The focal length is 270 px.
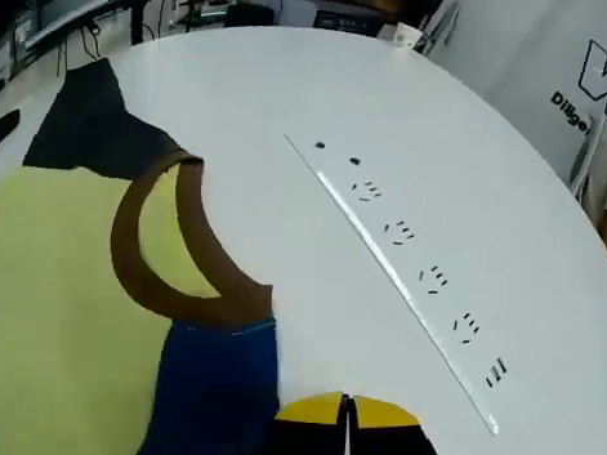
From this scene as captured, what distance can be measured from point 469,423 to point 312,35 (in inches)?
26.64

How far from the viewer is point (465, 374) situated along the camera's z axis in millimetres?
135

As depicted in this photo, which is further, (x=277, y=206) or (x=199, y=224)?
(x=277, y=206)

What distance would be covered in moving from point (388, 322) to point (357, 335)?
22 mm

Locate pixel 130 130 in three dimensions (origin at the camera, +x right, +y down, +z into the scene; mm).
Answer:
(-160, -94, 203)

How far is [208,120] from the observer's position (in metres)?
0.232

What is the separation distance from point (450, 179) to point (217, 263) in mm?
240

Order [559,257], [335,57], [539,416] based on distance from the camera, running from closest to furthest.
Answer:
1. [539,416]
2. [559,257]
3. [335,57]

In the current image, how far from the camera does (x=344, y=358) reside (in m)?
0.132

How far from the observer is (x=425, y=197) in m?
0.225

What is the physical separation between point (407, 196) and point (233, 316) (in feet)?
0.558

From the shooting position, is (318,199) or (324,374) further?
(318,199)

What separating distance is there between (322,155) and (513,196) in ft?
0.869

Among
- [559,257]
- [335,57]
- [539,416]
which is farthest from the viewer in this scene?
[335,57]

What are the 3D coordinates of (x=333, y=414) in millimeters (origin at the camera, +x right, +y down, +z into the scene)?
(9, 63, 77)

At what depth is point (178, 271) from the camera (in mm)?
138

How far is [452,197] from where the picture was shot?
9.35 inches

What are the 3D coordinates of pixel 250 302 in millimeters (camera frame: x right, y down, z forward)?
(-28, 38, 136)

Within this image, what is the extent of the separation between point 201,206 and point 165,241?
0.034m

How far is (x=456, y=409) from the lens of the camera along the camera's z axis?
0.120 meters

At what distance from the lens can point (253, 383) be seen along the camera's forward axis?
11.2cm

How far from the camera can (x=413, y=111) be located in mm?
339

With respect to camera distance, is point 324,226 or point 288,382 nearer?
point 288,382
